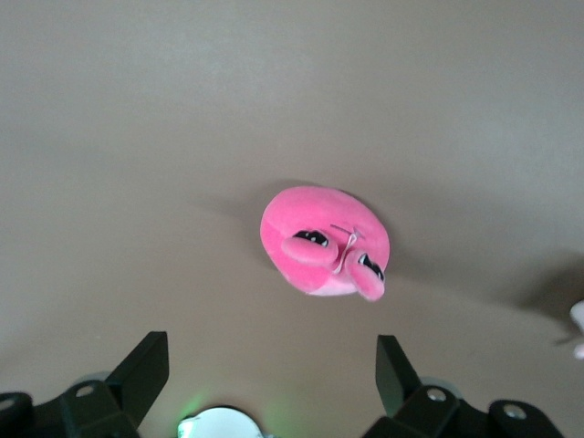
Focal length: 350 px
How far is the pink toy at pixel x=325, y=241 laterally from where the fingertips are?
My estimate is 1.7 in to the right.
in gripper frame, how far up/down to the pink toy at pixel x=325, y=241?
It's 0.9 in up.
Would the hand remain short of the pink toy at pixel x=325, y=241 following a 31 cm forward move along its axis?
No
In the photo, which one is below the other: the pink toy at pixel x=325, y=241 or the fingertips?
The fingertips appear below the pink toy at pixel x=325, y=241 in the photo.
